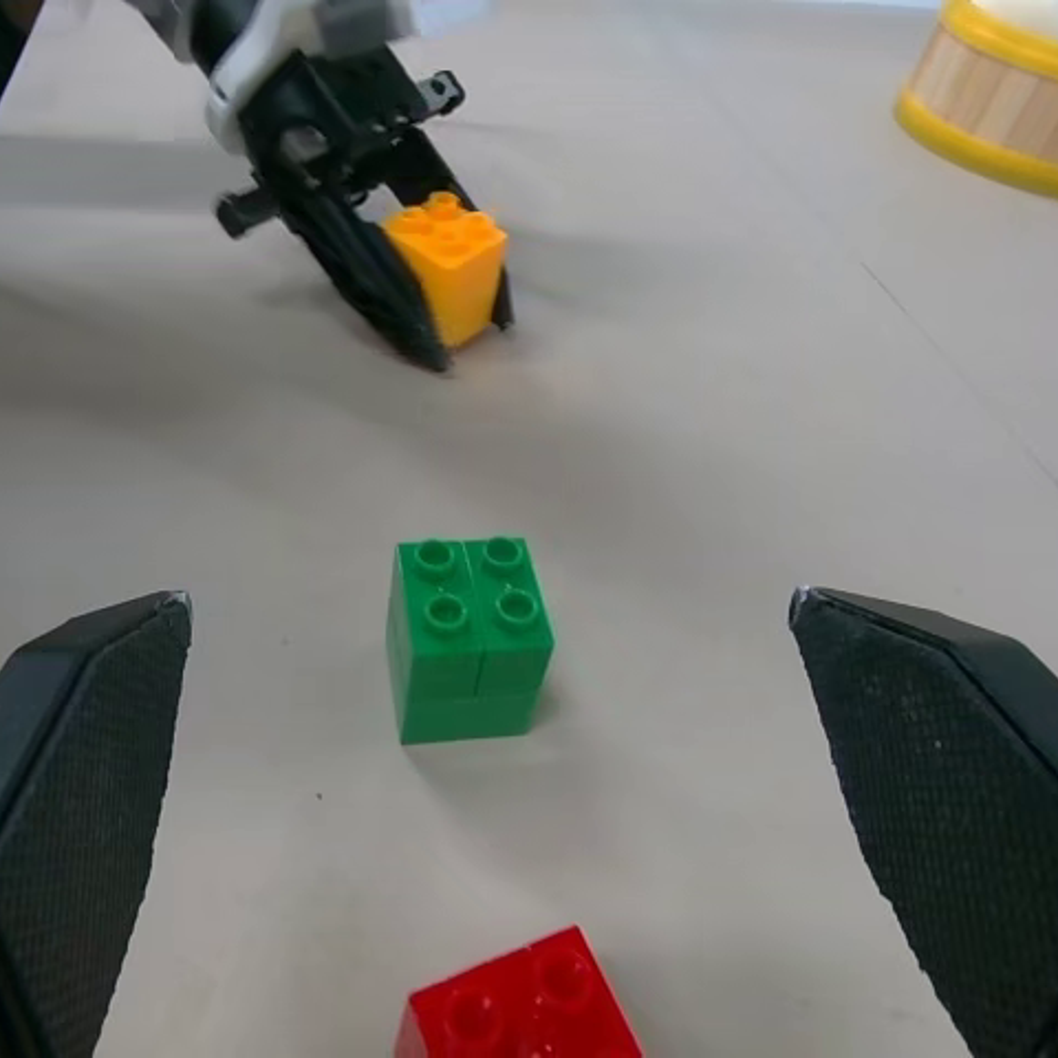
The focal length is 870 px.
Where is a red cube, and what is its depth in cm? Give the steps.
Position in the image: (530, 1003)
Opposite edges: (413, 991), (613, 991)
Size in pixels = 613 − 413 = 200 px
Real size ≈ 2.9 cm
Depth = focal length × real size / size in pixels = 870 × 2.9 / 200 = 12.6 cm
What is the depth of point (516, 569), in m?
0.182
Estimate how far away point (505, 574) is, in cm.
18.2
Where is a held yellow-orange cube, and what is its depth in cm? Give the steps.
Position in the image: (448, 263)
Opposite edges: (428, 200), (491, 321)
Size in pixels = √((491 − 428)² + (321 − 200)²) = 136 px
Real size ≈ 4.5 cm
Depth = focal length × real size / size in pixels = 870 × 4.5 / 136 = 28.8 cm
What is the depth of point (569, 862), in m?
0.173
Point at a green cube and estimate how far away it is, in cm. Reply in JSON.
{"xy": [470, 635], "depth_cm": 17.2}
